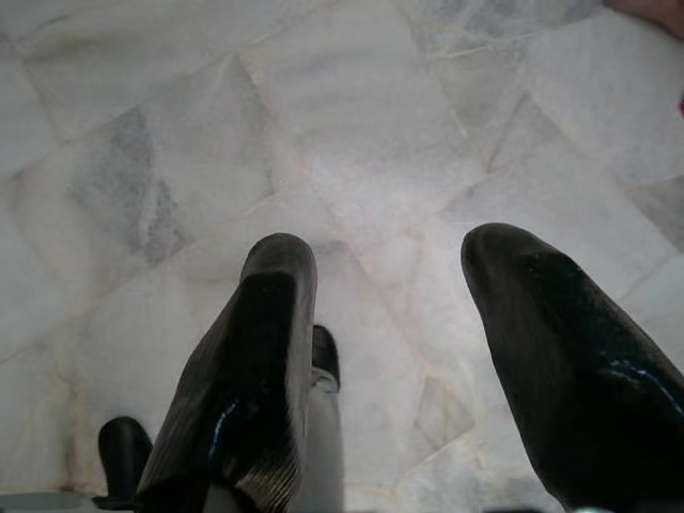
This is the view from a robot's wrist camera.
[request] Looking at this photo, what's the depth of pixel (459, 366)? (Unit: centimetres)
[reply] 65.2 centimetres
[request] What's the length of the vector from pixel (237, 94) to pixel (408, 395)? (Unit: centimetres)
[reply] 55.0 centimetres
[request] Pixel (237, 94) is how far from the camera? (Unit: centimetres)
[reply] 70.7 centimetres
[request] depth from camera for pixel (383, 442)
(Unit: centimetres)
[reply] 64.0 centimetres
[request] Say whether pixel (361, 107) is located less than 29 centimetres from the camera that shot this.
[reply] No
[request] Depth estimate for pixel (408, 395), please. (Unit: centimetres)
[reply] 64.7 centimetres
[request] Quick check: how far is pixel (339, 326) from pixel (361, 107)? (Unit: centimetres)
[reply] 35.5 centimetres
